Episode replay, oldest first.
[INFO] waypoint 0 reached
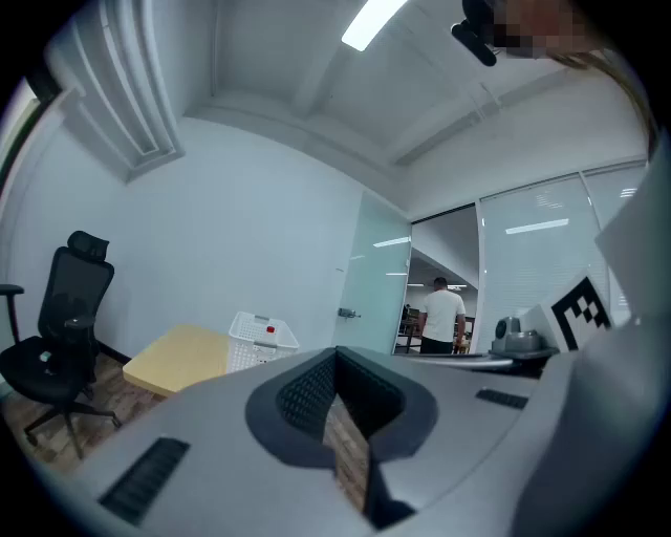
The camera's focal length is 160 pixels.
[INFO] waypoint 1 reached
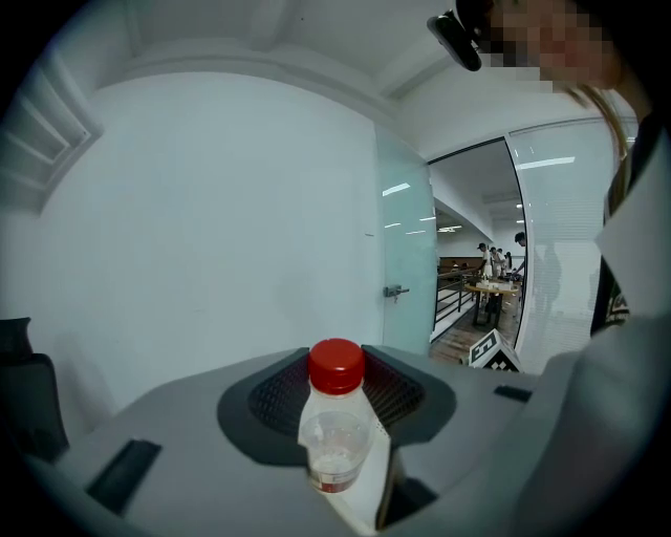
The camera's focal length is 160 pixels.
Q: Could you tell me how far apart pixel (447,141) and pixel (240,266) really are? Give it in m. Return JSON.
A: {"answer_m": 2.23}
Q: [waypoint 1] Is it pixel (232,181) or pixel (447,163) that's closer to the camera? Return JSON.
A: {"answer": "pixel (232,181)"}
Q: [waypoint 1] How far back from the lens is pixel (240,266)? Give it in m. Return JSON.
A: {"answer_m": 0.70}
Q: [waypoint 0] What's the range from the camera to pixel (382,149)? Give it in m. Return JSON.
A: {"answer_m": 2.15}
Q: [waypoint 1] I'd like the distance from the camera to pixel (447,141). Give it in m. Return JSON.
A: {"answer_m": 1.23}
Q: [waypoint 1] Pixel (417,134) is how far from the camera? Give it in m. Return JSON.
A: {"answer_m": 1.47}
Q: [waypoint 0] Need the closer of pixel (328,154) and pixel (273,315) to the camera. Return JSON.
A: {"answer": "pixel (273,315)"}
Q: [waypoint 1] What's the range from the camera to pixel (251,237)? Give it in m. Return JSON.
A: {"answer_m": 0.72}
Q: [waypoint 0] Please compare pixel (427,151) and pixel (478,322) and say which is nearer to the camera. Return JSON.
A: {"answer": "pixel (478,322)"}
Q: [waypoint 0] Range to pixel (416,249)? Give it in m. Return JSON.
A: {"answer_m": 2.41}
